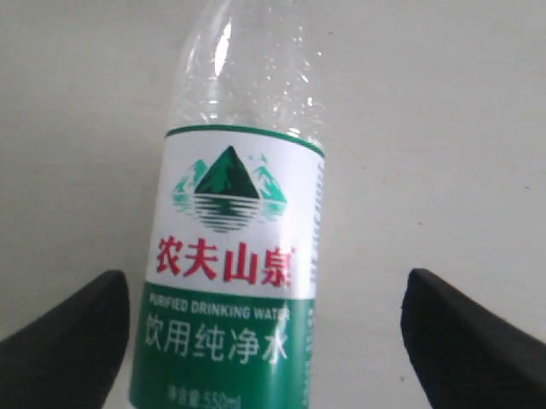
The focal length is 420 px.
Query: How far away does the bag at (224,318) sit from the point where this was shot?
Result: I don't see any bag in this image.
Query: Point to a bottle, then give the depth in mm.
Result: (231,273), 128 mm
